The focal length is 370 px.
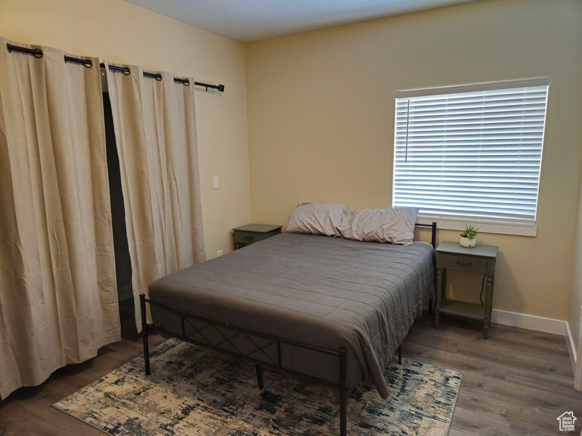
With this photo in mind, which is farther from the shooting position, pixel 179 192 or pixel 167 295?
pixel 179 192

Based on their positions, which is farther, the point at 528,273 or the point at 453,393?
the point at 528,273

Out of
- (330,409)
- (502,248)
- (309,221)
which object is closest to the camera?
(330,409)

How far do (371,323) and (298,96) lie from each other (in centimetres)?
268

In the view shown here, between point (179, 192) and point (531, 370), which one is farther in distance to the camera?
point (179, 192)

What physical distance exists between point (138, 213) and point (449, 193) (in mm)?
2674

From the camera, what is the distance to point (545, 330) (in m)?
3.08

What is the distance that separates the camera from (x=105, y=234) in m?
2.74

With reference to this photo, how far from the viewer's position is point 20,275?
226 centimetres

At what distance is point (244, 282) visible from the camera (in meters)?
2.42

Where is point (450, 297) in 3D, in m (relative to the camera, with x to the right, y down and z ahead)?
(1.48, 0.73, 3.45)

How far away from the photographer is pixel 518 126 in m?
3.00

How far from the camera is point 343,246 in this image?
10.7 ft

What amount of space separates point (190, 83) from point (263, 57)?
41.9 inches

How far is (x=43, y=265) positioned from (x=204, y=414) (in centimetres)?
140

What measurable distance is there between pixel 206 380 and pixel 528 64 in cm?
333

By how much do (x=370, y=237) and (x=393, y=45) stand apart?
1.73 meters

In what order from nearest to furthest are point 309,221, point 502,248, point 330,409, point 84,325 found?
point 330,409 → point 84,325 → point 502,248 → point 309,221

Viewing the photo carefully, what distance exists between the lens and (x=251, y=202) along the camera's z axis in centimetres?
445

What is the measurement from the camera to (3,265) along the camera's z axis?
7.34ft

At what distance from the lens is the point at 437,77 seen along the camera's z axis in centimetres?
322

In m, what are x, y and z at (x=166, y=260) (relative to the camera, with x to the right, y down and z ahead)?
(-1.08, 0.37, 3.26)

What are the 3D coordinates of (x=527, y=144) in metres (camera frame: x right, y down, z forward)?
(1.88, -0.59, 2.98)
